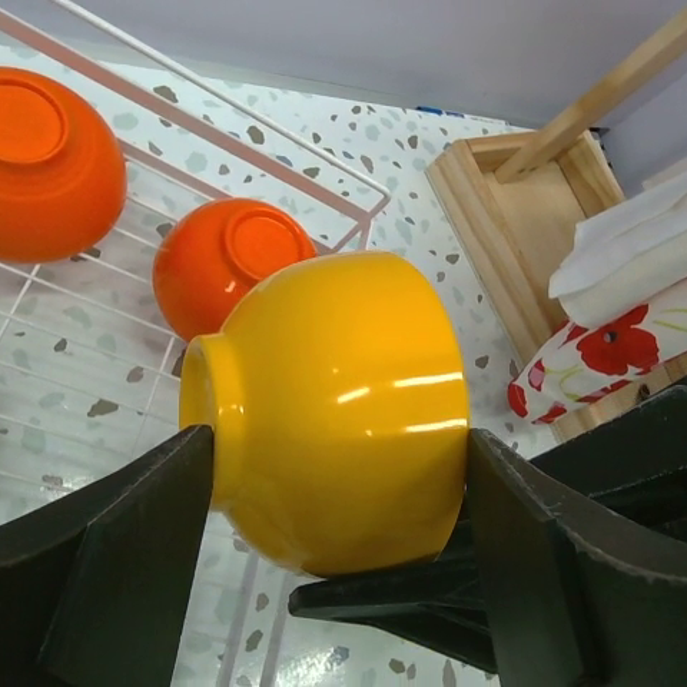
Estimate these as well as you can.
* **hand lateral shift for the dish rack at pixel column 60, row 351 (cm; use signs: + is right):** -18.5
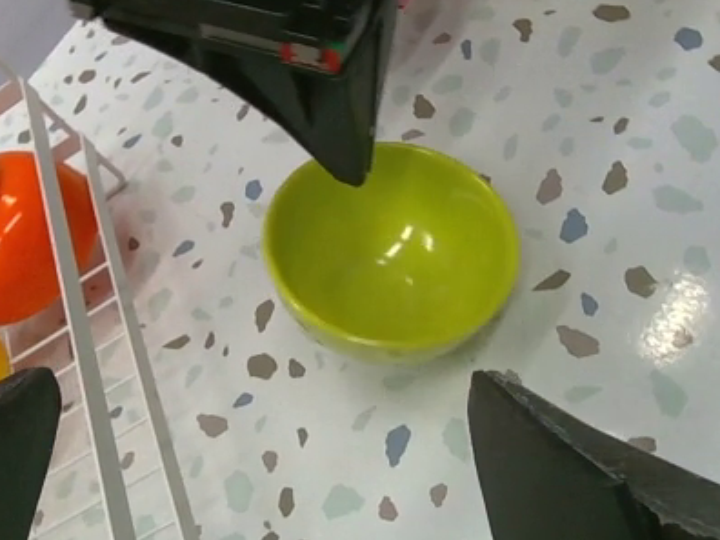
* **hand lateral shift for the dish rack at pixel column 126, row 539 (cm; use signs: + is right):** -5.4
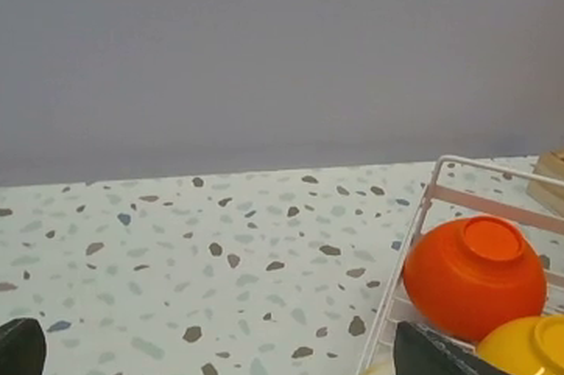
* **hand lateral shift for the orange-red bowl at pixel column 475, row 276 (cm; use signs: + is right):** +17.4
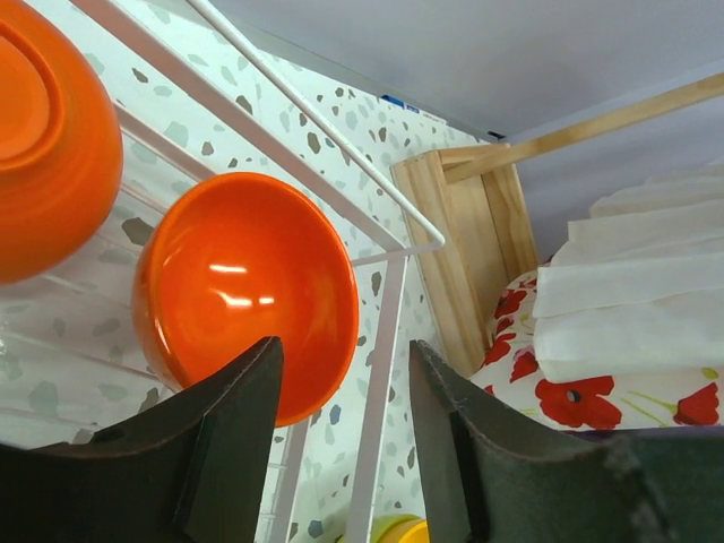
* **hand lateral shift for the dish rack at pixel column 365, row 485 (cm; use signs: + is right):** +0.6
